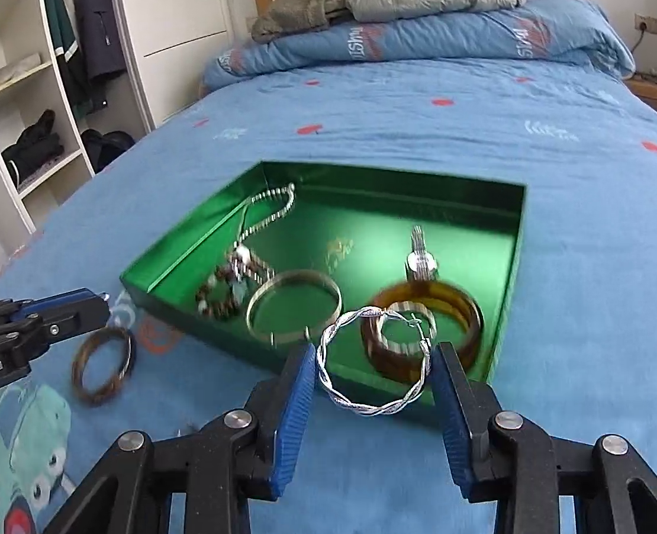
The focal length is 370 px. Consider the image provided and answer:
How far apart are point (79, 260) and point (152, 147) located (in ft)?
1.443

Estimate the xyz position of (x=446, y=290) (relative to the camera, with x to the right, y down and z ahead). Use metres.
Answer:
(0.078, 0.016, 0.232)

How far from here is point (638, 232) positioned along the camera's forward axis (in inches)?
9.73

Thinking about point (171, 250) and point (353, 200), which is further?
point (353, 200)

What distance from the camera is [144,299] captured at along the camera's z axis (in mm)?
278

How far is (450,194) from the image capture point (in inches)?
12.63

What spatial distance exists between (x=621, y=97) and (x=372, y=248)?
803mm

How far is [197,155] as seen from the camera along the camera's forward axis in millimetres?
599

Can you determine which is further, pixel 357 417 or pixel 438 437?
pixel 357 417

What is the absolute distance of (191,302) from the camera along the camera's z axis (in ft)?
0.966

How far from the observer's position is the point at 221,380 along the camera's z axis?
0.752 ft

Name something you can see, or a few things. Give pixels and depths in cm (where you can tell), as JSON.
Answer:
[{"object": "twisted silver hoop", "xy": [374, 373]}, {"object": "brown bangle", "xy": [103, 365]}, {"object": "watch", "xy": [419, 260], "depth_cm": 26.3}]

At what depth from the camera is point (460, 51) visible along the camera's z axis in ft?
3.098

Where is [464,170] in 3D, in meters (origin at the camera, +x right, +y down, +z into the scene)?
(0.156, -0.112, 0.391)

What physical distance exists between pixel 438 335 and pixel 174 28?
68.96 inches

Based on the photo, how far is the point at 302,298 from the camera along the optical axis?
27.3 centimetres

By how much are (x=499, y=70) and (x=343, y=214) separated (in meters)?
0.780

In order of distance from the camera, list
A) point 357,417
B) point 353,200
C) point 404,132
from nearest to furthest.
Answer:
point 357,417 → point 353,200 → point 404,132
